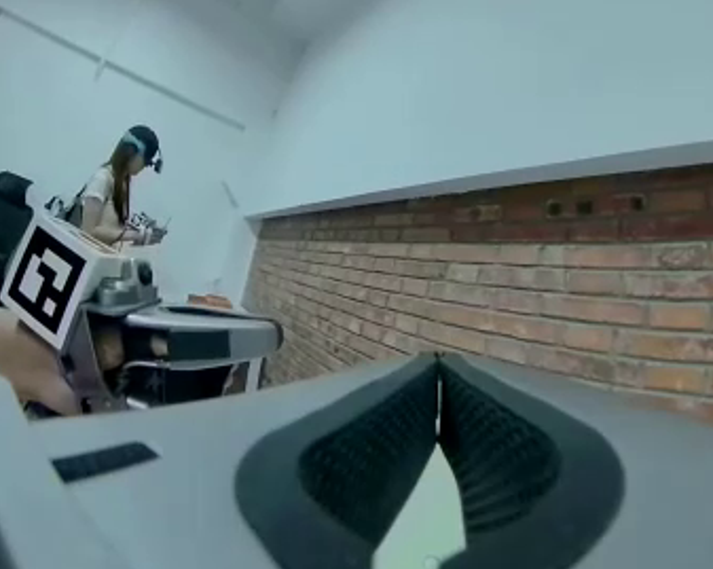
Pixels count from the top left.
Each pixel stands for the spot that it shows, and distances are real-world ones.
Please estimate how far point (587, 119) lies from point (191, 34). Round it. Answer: 3.1 m.
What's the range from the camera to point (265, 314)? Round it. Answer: 2.1 m.
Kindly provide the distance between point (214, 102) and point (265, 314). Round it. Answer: 1.8 m.
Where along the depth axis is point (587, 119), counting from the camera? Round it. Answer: 0.5 m.
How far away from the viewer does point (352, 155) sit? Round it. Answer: 1.3 m.
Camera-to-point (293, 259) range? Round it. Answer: 1.9 m.
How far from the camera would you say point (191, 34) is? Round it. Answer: 2.2 m.
